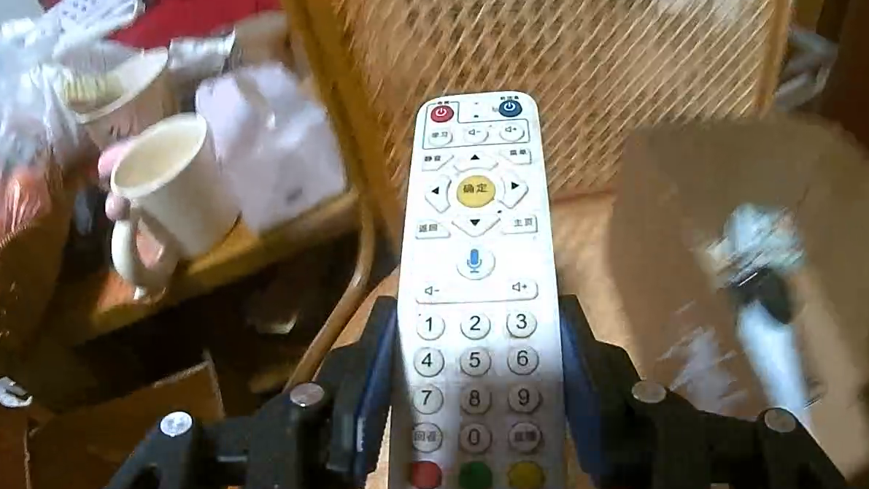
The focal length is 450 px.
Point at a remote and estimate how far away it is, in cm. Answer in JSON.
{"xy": [476, 402], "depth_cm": 10.0}
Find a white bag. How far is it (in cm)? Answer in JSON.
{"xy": [273, 139], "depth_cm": 31.2}
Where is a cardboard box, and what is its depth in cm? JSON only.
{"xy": [837, 293], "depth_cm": 23.7}
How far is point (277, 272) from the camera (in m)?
0.527
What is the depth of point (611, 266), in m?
0.285
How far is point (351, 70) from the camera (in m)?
0.252
